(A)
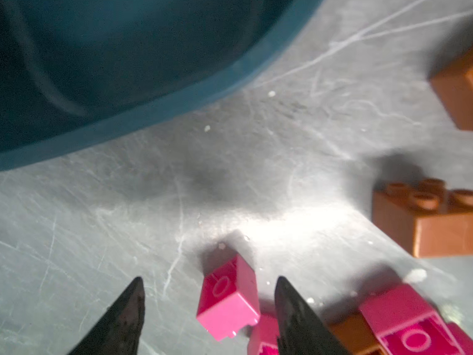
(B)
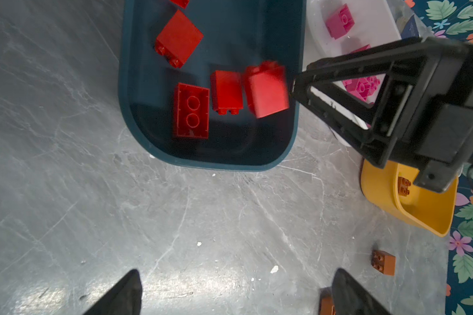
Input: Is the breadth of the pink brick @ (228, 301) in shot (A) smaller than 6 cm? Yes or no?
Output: Yes.
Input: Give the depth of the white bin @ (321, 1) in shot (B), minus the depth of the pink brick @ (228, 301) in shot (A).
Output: 21.9 cm.
